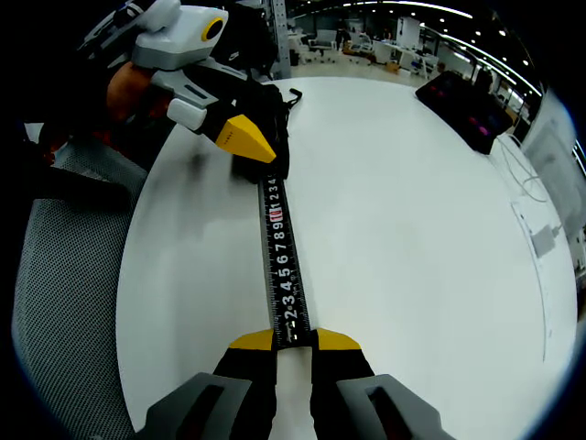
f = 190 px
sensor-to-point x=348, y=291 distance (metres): 0.137
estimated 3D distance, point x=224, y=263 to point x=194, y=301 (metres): 0.043
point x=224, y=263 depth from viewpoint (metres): 0.157
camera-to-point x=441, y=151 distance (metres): 0.208
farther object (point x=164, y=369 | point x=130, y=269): point x=130, y=269
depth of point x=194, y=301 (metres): 0.142
